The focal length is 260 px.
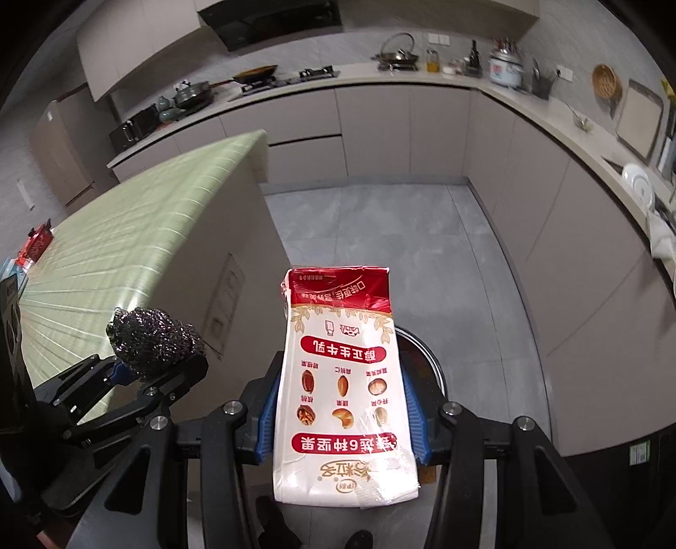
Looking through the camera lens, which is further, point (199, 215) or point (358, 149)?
point (358, 149)

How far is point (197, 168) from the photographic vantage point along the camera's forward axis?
396mm

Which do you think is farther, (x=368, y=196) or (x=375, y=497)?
(x=368, y=196)

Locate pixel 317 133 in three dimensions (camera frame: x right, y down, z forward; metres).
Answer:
(-0.143, -0.993, 1.409)

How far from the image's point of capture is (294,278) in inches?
4.67

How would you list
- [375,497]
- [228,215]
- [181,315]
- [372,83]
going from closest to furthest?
[375,497] → [181,315] → [228,215] → [372,83]

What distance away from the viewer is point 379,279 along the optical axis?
4.71 inches

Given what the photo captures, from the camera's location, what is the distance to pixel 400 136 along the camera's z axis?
1.387 meters

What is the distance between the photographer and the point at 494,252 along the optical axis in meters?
1.262

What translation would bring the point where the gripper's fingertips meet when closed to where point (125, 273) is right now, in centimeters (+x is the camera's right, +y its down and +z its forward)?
(-27.7, -6.0, 12.0)

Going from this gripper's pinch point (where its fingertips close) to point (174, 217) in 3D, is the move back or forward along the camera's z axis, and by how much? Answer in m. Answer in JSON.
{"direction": "forward", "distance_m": 0.172}

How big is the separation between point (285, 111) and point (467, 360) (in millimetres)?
1656

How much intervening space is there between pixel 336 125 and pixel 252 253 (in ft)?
4.059

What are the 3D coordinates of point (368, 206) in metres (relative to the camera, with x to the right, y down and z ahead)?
(0.181, -0.543, 1.597)

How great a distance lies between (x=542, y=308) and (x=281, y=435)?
1169 millimetres

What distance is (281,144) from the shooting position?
1482mm

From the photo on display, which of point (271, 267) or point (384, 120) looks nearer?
point (271, 267)

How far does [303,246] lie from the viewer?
1466mm

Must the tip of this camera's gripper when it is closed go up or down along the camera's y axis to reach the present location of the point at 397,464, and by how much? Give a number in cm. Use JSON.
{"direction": "down", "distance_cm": 2.3}

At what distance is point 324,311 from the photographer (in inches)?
4.47

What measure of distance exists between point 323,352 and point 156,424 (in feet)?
0.227

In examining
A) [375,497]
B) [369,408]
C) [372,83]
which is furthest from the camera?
[372,83]

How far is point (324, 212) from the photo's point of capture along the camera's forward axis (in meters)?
1.621

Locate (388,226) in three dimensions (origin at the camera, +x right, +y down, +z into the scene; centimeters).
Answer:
(28.1, -37.9, 146.8)

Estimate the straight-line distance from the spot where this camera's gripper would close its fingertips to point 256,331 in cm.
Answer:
48.2

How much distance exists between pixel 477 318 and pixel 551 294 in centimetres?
37.4

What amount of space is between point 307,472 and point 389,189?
5.985ft
